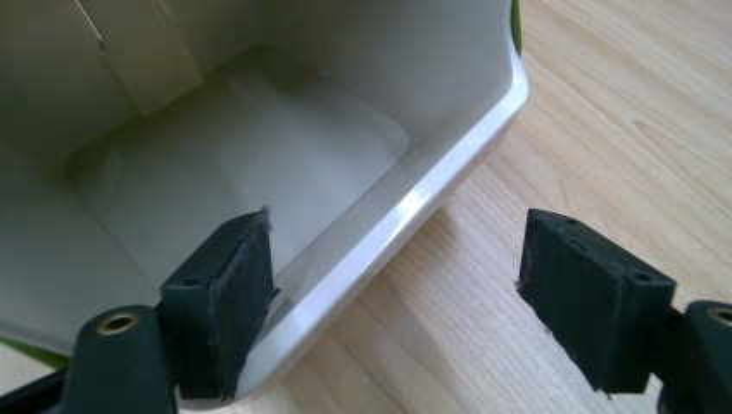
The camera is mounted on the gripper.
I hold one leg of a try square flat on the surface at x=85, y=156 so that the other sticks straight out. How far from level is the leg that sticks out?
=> ~87°
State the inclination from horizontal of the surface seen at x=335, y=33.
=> ~78°
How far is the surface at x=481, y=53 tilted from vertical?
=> ~8°
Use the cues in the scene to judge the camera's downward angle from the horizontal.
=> ~60°
